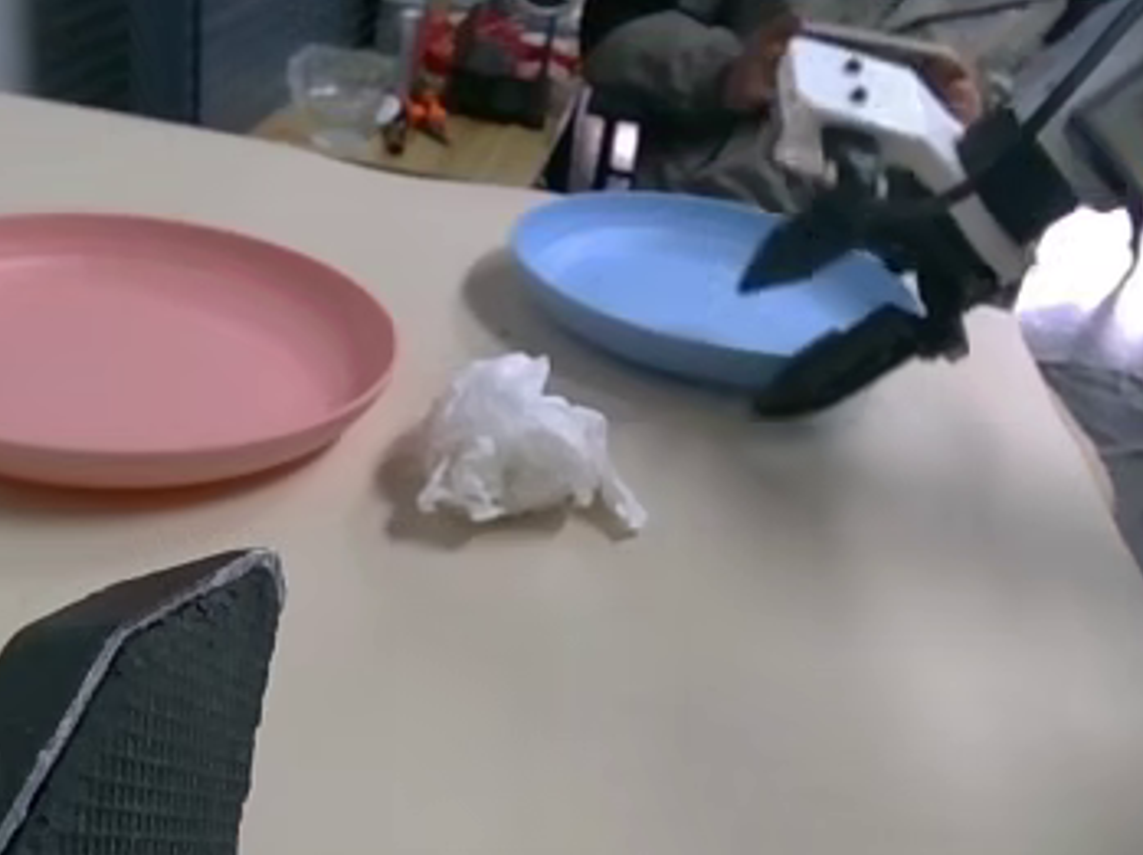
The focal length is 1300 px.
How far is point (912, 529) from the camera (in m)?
0.466
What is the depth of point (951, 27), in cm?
126.8
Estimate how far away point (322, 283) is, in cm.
52.4
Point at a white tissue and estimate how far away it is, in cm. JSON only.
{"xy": [512, 450], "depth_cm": 41.8}
